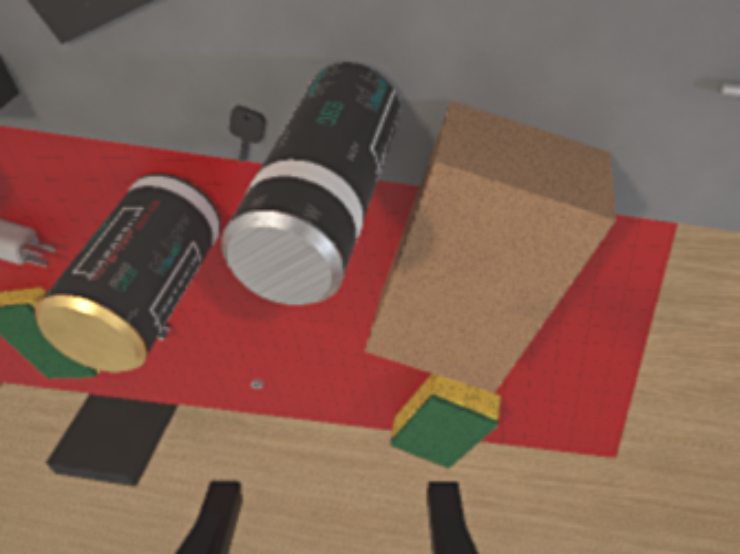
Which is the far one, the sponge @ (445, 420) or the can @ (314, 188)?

the sponge

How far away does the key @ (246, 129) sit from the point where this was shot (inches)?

approx. 14.8 inches

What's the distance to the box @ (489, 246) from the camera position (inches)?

approx. 12.8 inches

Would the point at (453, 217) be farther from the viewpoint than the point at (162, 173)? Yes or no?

no

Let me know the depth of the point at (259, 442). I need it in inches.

approx. 93.9 inches

